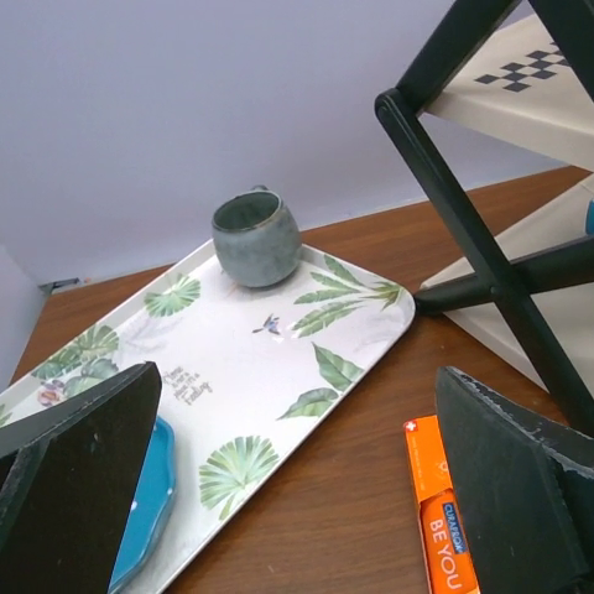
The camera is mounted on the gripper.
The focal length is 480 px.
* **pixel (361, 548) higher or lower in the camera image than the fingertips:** Lower
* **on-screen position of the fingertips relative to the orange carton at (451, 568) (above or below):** Above
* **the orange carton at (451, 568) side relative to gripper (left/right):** Right
